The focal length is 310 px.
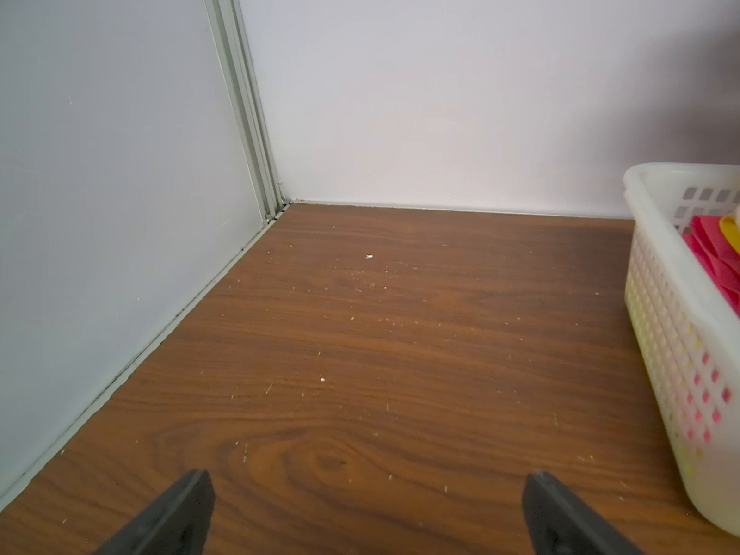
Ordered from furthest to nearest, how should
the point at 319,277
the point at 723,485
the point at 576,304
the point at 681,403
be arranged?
the point at 319,277 → the point at 576,304 → the point at 681,403 → the point at 723,485

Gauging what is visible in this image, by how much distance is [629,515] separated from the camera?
0.531 feet

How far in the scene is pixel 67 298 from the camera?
26.1 cm

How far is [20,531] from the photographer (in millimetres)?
176

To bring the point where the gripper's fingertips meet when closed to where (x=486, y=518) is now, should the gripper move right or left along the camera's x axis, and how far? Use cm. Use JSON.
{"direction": "right", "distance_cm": 6.5}

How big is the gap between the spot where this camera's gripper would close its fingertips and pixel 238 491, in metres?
0.140

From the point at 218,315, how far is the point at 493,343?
27.1cm

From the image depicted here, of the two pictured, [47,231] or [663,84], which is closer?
[47,231]

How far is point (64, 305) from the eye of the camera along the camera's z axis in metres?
0.259

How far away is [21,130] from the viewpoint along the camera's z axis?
0.768ft

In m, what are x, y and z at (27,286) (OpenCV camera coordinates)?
(-0.260, 0.007, 0.236)

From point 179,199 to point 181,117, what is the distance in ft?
0.285

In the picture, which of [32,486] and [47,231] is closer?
[32,486]

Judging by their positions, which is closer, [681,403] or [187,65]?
[681,403]

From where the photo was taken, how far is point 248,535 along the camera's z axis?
0.165 metres

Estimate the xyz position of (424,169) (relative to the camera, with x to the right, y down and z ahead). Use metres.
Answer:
(0.084, -0.154, 0.494)

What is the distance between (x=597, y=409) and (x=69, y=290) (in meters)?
0.424

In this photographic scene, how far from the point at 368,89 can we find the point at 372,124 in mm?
42

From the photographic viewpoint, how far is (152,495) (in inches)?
7.32

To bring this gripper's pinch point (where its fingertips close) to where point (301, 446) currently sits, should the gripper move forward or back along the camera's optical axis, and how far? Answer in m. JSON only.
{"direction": "forward", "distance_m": 0.113}

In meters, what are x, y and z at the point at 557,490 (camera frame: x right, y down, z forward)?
(0.049, 0.052, 0.077)

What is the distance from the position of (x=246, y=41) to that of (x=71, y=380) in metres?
0.432

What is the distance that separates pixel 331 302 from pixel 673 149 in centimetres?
46.7

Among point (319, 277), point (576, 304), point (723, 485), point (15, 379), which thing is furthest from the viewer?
point (319, 277)

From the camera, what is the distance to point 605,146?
423mm

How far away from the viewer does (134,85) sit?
0.316 meters

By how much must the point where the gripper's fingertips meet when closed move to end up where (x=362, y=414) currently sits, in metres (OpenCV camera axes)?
(-0.005, 0.037, 0.129)
